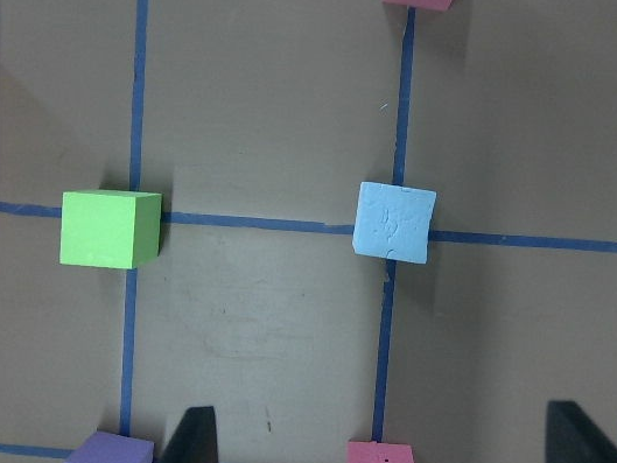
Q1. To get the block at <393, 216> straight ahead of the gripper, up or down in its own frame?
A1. up

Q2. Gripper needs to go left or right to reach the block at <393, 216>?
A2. right

